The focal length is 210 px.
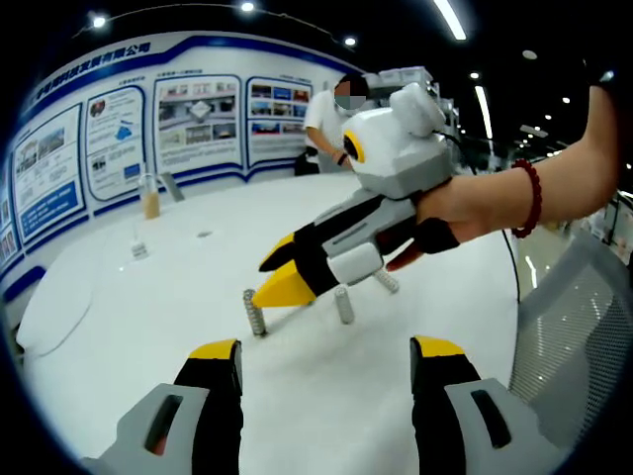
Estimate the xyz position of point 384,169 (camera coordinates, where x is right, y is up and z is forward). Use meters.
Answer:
(0.040, 0.046, 0.123)

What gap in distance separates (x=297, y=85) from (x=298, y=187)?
2135mm

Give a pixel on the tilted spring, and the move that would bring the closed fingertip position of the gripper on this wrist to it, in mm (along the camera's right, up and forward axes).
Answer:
(386, 282), offset (85, 4, 160)

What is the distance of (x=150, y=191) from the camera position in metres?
0.58

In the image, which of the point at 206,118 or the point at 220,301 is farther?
the point at 206,118

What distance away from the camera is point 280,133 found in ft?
7.48

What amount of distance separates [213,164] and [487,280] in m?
2.31

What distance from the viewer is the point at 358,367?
0.550 ft

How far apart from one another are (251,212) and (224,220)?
0.301 ft

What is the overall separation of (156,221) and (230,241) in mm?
442

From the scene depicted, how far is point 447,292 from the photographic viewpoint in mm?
258

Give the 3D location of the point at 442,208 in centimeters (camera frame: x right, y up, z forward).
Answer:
(8.8, 2.5, 13.3)

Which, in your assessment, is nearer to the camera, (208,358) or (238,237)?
(208,358)

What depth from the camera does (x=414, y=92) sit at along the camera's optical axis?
0.10 meters

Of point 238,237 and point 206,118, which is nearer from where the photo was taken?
point 238,237

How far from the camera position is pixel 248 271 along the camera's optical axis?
315 mm

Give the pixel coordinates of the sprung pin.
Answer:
(255,312)

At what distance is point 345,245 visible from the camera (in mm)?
132

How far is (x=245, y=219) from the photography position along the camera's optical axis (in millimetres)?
549
